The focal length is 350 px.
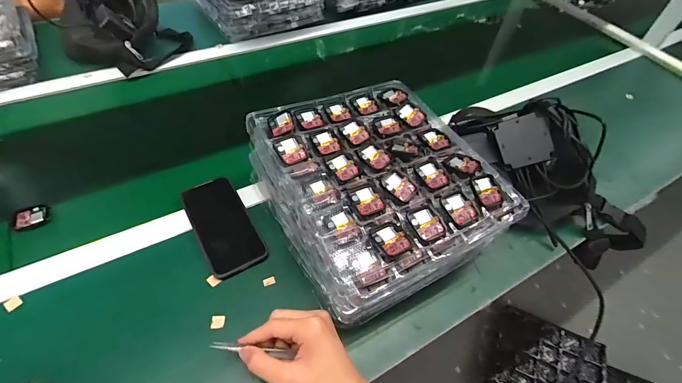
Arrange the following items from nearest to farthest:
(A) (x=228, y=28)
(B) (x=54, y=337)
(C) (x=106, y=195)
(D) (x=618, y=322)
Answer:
(B) (x=54, y=337), (C) (x=106, y=195), (A) (x=228, y=28), (D) (x=618, y=322)

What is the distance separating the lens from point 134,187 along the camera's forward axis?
22.73 inches

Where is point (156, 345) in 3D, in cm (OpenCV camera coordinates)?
(-23.0, 19.2, 43.9)

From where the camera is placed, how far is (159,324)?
446 mm

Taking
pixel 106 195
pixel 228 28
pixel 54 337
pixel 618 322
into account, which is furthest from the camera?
pixel 618 322

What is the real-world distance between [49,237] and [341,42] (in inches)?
34.20

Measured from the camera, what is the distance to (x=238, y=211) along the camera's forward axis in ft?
1.643

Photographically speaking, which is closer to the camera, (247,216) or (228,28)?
(247,216)

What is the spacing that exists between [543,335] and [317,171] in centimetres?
104.7

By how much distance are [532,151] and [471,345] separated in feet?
2.683

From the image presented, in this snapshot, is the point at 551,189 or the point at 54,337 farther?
the point at 551,189

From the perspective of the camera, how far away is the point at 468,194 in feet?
1.465

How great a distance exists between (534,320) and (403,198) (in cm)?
99.4

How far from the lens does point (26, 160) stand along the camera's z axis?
75.4cm

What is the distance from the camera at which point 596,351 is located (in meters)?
1.069

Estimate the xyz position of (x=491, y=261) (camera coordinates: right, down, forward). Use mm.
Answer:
(224, 104, 524)

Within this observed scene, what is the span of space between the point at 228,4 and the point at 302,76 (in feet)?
1.479

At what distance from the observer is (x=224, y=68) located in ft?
2.866

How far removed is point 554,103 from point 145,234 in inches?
27.44

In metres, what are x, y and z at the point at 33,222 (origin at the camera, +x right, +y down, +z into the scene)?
(-0.445, 0.045, 0.510)

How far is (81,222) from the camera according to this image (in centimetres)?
53.5

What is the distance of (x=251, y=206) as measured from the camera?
0.547 meters
